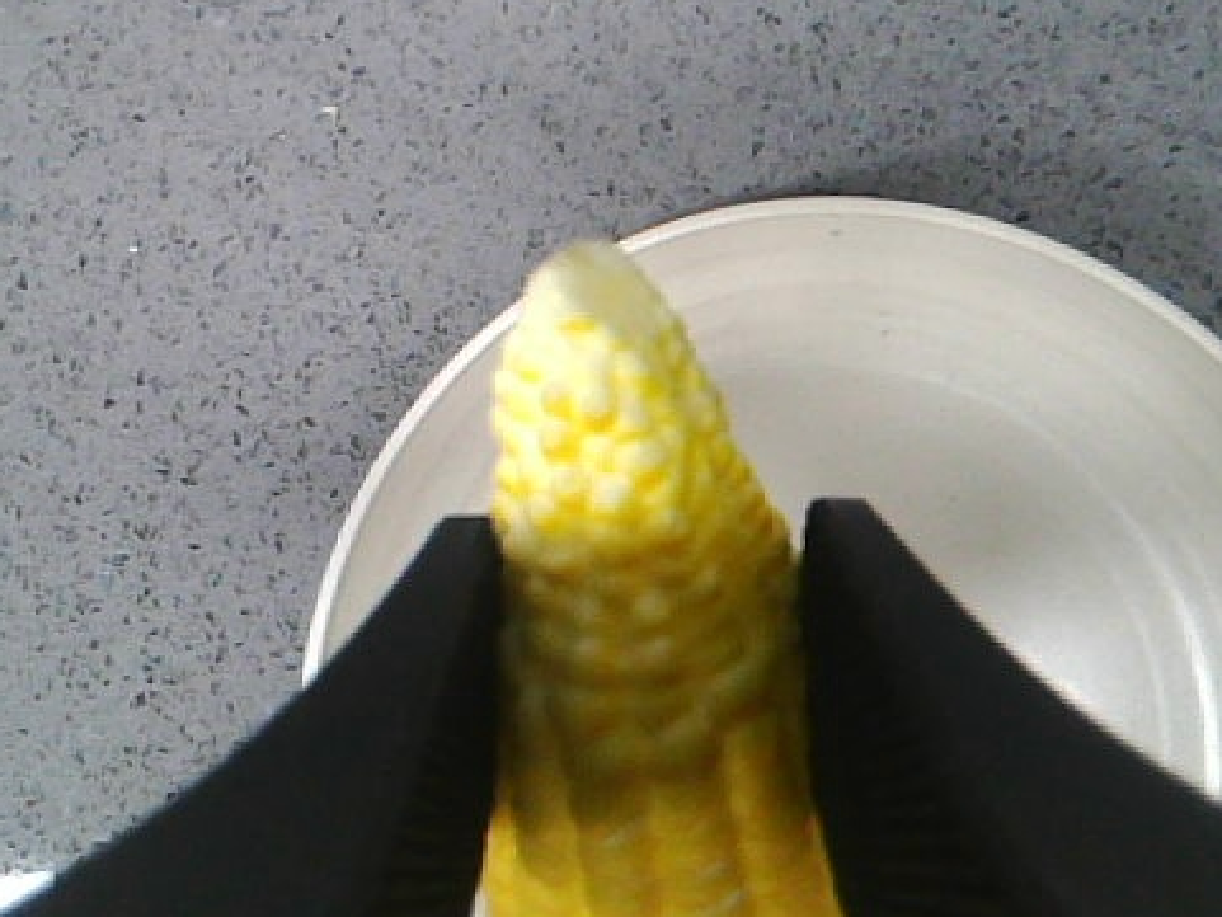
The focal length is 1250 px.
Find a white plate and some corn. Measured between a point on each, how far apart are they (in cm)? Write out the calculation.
White plate: pixel (1086, 463), depth ≈ 23.5 cm
Corn: pixel (656, 819), depth ≈ 9.8 cm
Difference in the image plane ≈ 8.2 cm
Depth difference = 23.5 − 9.8 = 13.7 cm
Distance = √(difference in the image plane² + depth difference²) = √(8.2² + 13.7²) = 16.0 cm
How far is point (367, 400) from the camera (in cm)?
27.8
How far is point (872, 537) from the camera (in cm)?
10.9
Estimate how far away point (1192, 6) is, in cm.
25.6
